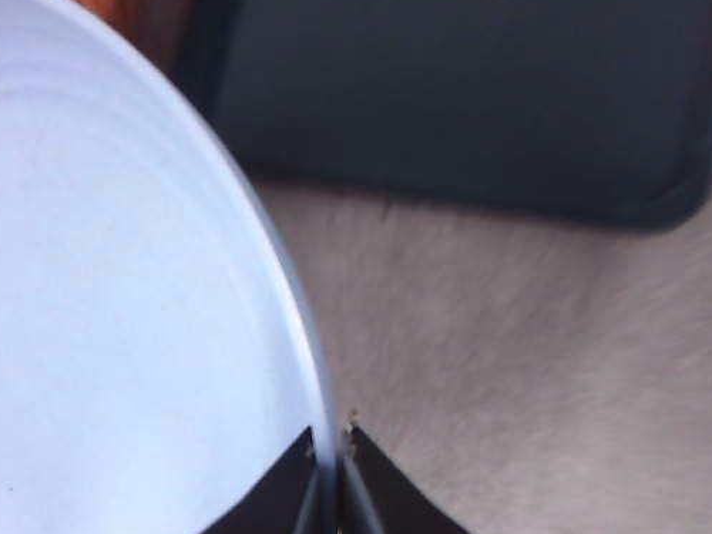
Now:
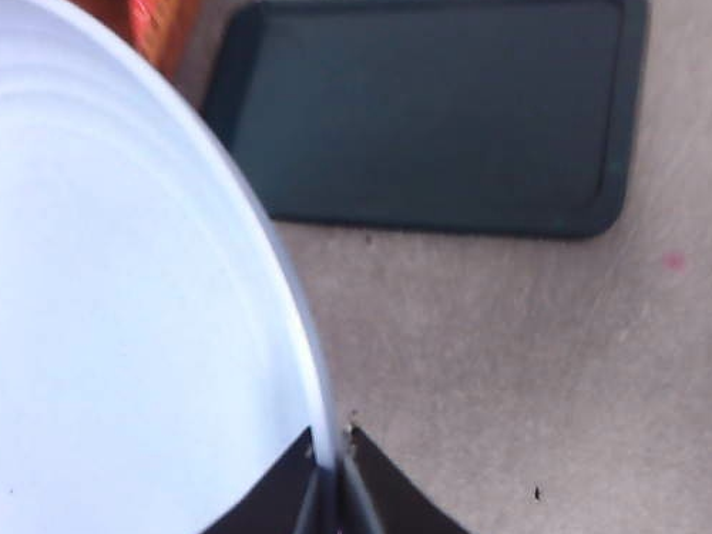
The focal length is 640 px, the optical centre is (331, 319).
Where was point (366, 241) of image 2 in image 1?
[382, 218]
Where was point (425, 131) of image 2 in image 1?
[462, 80]
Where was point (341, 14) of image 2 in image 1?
out of view
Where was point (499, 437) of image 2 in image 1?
[526, 469]
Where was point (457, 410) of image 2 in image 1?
[479, 432]
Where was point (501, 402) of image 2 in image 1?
[533, 427]
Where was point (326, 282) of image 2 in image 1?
[333, 264]
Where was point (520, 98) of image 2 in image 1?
[586, 45]
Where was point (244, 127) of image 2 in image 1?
[241, 59]
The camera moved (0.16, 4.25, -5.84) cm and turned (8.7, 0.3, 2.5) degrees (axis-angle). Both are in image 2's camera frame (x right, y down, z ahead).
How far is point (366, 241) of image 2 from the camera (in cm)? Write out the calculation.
Same point in image 1: (382, 218)
Lens distortion: small
With the camera's turn undone = (382, 218) rotated by (-8.7, -0.3, -2.5) degrees = (376, 314)
Disparity in y = 314 - 241 = 73 px
Pixels from centre = 314 - 319 = -5 px
Depth = (focal length * move down - pixels from centre * move ahead) / disparity = (640 * 4.25 - (-5) * (-5.84)) / 73 = (2720 - 29.2) / 73 = 2690.8 / 73 = 36.9 cm
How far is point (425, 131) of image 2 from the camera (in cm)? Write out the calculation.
Same point in image 1: (462, 80)
Lens distortion: small
With the camera's turn undone = (462, 80) rotated by (-8.7, -0.3, -2.5) degrees = (445, 181)
Disparity in y = 181 - 131 = 50 px
Pixels from centre = 181 - 319 = -138 px
Depth = (focal length * move down - pixels from centre * move ahead) / disparity = (640 * 4.25 - (-138) * (-5.84)) / 50 = (2720 - 805.92) / 50 = 1914.08 / 50 = 38.3 cm
